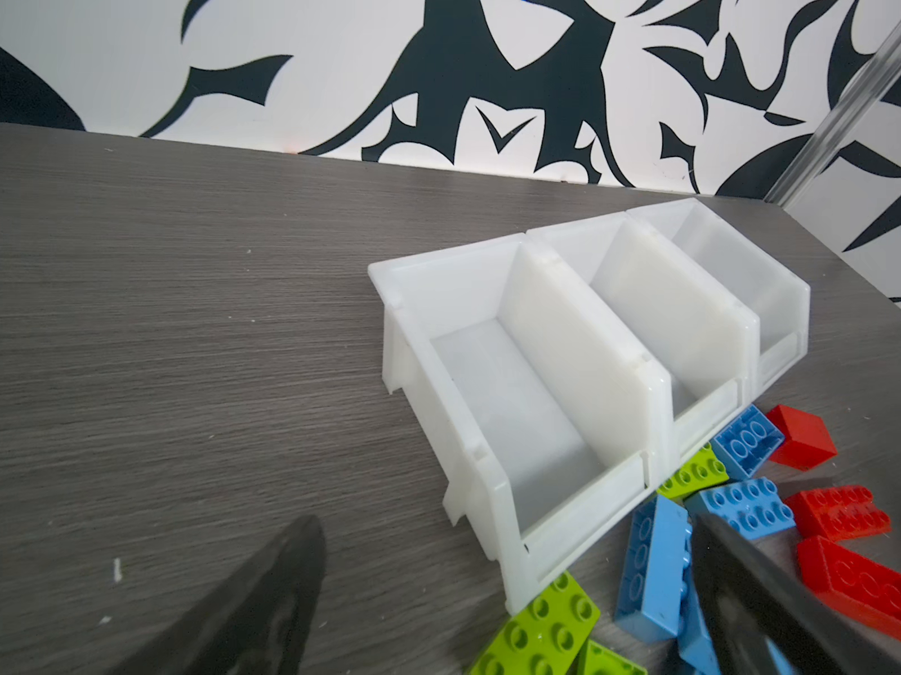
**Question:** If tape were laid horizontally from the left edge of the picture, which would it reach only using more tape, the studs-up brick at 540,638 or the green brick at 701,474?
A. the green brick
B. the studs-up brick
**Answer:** A

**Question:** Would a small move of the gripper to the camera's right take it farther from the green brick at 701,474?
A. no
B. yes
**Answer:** A

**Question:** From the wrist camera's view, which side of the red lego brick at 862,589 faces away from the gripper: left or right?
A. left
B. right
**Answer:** B

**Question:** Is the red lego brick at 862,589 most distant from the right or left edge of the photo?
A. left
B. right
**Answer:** A

